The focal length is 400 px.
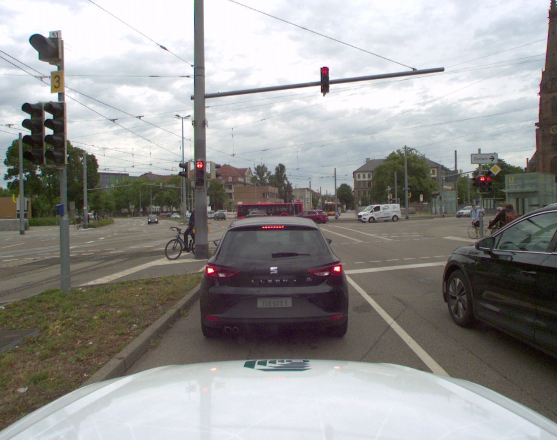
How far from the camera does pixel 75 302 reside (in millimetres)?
6342

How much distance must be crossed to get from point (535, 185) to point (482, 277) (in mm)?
36910

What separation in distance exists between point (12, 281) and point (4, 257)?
27.2ft

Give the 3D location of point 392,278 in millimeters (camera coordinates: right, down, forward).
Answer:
(2533, 1275, 9057)

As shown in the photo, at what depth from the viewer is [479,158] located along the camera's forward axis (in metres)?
19.8

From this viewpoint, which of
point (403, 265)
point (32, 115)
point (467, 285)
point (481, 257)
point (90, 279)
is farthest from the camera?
point (403, 265)

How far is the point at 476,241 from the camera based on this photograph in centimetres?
454

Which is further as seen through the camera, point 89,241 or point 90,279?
point 89,241

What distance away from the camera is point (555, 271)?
11.5ft

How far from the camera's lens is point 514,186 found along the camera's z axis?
3681cm

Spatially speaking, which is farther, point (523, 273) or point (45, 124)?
point (45, 124)

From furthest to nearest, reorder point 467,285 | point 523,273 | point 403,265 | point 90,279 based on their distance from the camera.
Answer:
point 403,265
point 90,279
point 467,285
point 523,273

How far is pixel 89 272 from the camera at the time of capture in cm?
1113

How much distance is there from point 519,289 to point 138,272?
8.91 meters

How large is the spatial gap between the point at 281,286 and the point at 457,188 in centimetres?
5658

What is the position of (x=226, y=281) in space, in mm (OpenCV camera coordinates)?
(-562, 659, 4346)

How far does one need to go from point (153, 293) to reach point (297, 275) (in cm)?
376

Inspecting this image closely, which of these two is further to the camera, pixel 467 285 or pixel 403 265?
pixel 403 265

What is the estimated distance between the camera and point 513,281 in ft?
13.2

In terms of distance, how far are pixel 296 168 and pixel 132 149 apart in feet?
49.2

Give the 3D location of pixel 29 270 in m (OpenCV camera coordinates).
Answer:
(-7.39, 1.48, 11.83)

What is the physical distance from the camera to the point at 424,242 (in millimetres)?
19576

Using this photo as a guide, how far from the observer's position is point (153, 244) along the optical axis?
21186 millimetres
